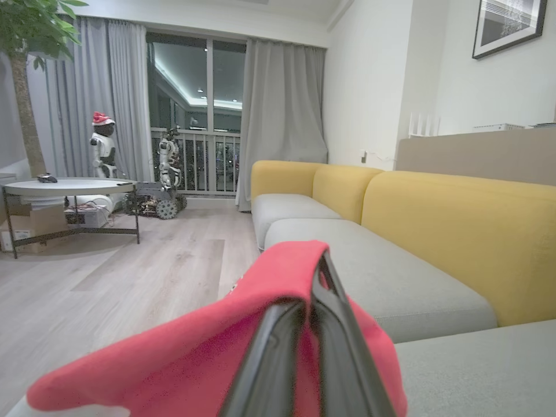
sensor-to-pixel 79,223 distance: 2.61 m
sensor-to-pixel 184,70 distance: 3.84 m
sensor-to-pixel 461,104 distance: 1.79 m
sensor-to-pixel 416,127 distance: 1.99 m
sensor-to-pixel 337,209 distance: 2.20 m
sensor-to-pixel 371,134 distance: 2.40 m
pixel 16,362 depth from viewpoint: 1.04 m
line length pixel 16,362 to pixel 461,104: 2.54 m
